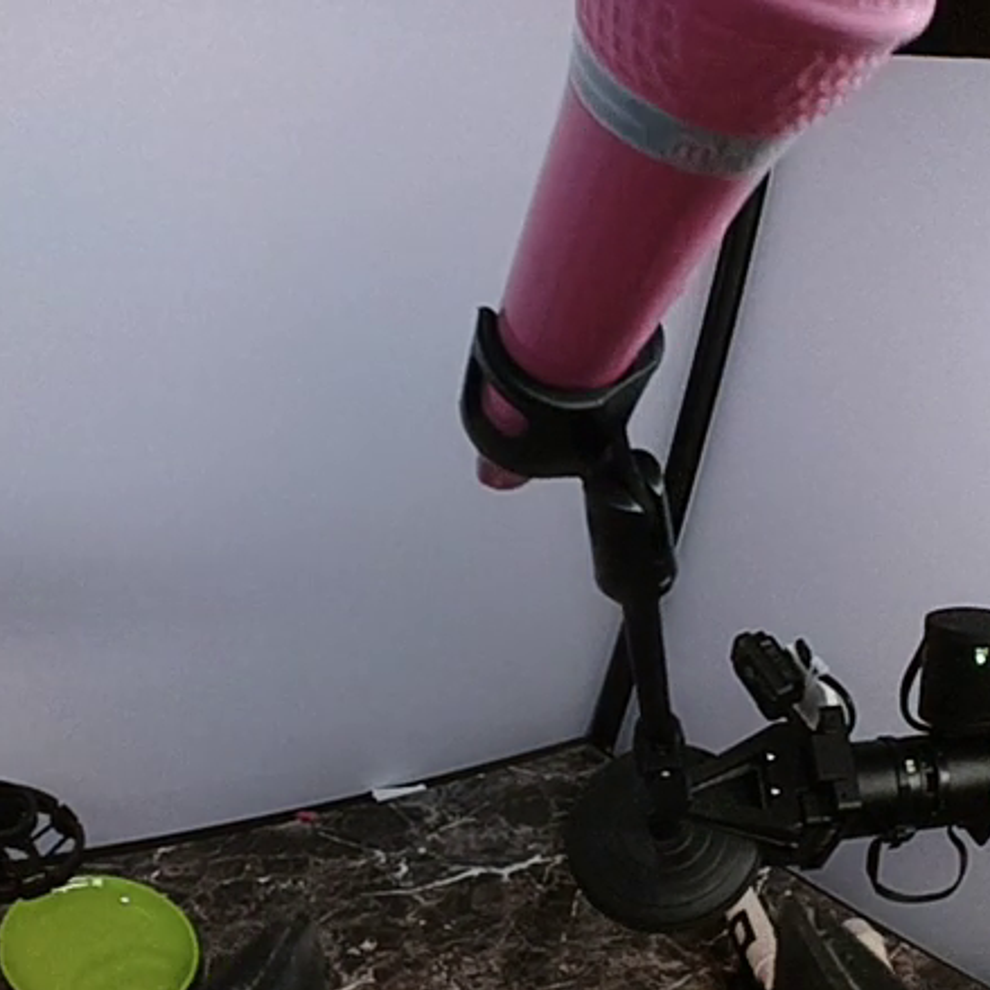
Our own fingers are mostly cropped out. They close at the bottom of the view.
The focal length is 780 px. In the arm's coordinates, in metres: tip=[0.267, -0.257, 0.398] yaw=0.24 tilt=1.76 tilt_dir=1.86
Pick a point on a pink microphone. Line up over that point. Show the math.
Pink microphone: pixel (668, 204)
Spot straight below the gripper: (550, 955)
Gap right in the picture ≈ -0.006 m (as if seen from straight overhead; perspective puts the point's pixel right of the landing spot)
Gap up in the picture ≈ 0.032 m
Picture right, in the arm's axes = (cos(yaw), sin(yaw)) = (cos(0.24), sin(0.24)) = (0.971, 0.238)
Picture up, in the arm's axes = (-sin(yaw), cos(yaw)) = (-0.238, 0.971)
Move = gap right · picture right + gap up · picture up = -0.006 · (0.971, 0.238) + 0.032 · (-0.238, 0.971) = (-0.013, 0.030) m
Goal = tip + move = (0.267, -0.257) + (-0.013, 0.030) = (0.254, -0.227) m
Distance to move = √((-0.013)² + 0.030²) = 0.033 m
Lined up before moving (within 0.02 m)? 0.033 ≥ 0.02, so no
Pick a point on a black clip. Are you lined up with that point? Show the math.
Black clip: pixel (562, 420)
Spot straight below the gripper: (550, 955)
Gap right in the picture ≈ -0.011 m
Gap up in the picture ≈ 0.094 m
Picture right, in the arm's axes = (cos(yaw), sin(yaw)) = (cos(0.24), sin(0.24)) = (0.971, 0.238)
Picture up, in the arm's axes = (-sin(yaw), cos(yaw)) = (-0.238, 0.971)
Move = gap right · picture right + gap up · picture up = -0.011 · (0.971, 0.238) + 0.094 · (-0.238, 0.971) = (-0.033, 0.089) m
Goal = tip + move = (0.267, -0.257) + (-0.033, 0.089) = (0.234, -0.168) m
Distance to move = √((-0.033)² + 0.089²) = 0.095 m
Lined up (within 0.02 m)? 0.095 ≥ 0.02, so no
